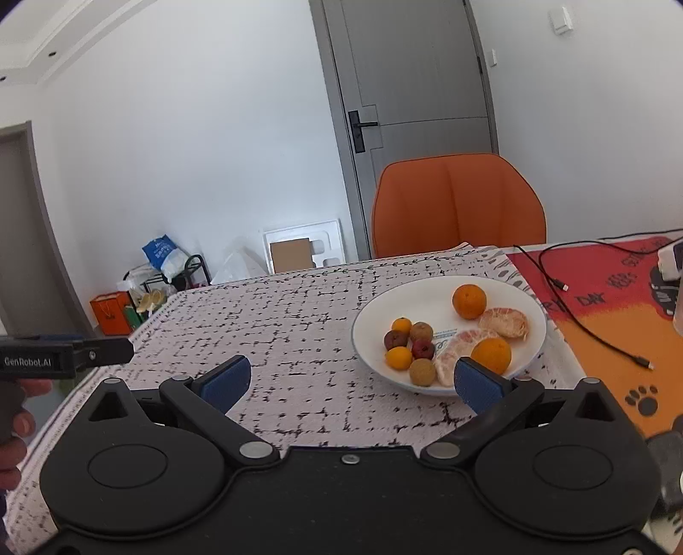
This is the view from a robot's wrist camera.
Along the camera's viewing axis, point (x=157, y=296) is 6ft out.
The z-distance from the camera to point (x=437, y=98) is 5ft.
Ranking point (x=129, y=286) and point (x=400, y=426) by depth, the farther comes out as point (x=129, y=286).
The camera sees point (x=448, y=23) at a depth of 4ft.
